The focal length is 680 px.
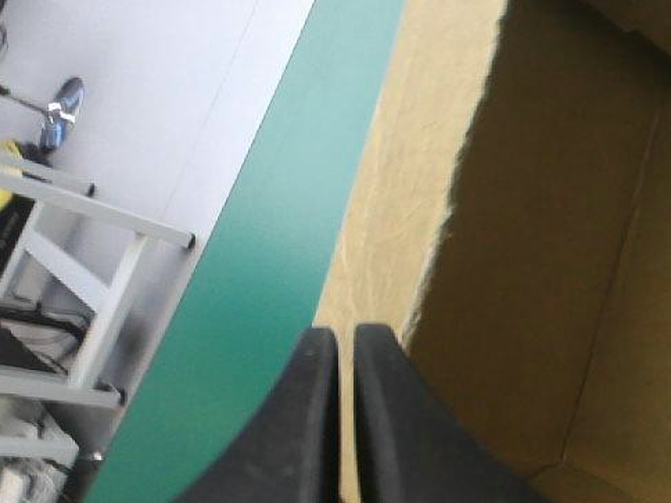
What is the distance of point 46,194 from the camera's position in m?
1.933

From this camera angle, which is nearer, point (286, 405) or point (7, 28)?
point (286, 405)

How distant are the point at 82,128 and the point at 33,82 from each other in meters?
0.941

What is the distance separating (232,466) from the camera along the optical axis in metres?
0.078

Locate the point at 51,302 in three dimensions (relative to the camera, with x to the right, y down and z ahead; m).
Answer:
(-1.198, 0.214, 2.948)

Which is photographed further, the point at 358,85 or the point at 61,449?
the point at 61,449

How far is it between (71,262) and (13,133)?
1.520 meters

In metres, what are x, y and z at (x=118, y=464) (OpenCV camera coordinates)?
(-0.223, 0.218, 0.732)

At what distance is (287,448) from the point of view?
0.267ft

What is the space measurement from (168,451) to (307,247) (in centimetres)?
24.2

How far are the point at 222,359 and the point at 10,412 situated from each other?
2.160 metres

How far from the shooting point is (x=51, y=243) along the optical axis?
2.938 meters

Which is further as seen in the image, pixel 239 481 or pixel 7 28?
pixel 7 28

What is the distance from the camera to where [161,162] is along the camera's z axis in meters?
2.569

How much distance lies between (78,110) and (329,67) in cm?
293.2

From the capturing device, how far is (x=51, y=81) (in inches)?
143.84

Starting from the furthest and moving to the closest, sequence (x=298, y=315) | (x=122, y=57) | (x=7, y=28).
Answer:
(x=7, y=28) > (x=122, y=57) > (x=298, y=315)

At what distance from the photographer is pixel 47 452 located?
2417mm

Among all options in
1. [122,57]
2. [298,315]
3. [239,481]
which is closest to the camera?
[239,481]

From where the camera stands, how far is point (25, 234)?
295.8cm

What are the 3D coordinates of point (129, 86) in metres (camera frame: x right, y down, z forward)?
(-0.900, -0.723, 2.961)

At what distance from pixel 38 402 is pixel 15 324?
1.140ft

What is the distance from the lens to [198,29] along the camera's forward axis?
2663 millimetres
